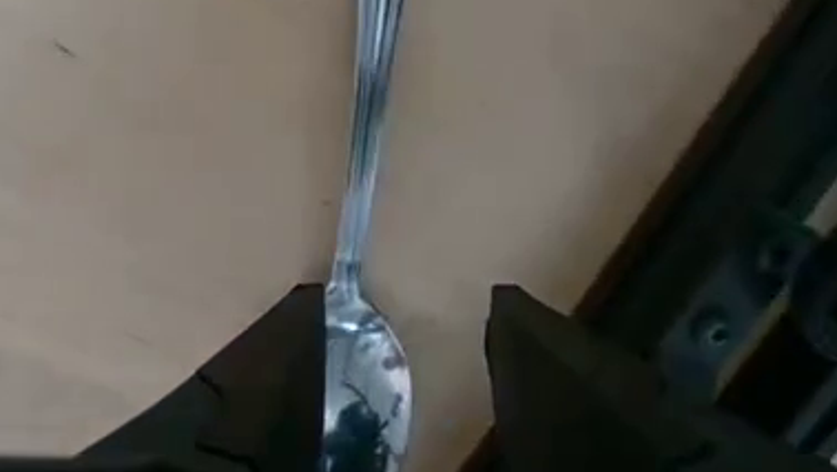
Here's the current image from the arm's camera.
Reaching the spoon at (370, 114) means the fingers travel 0 cm to the left, 2 cm up and 4 cm forward.
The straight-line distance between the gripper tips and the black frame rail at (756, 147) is 8 cm.
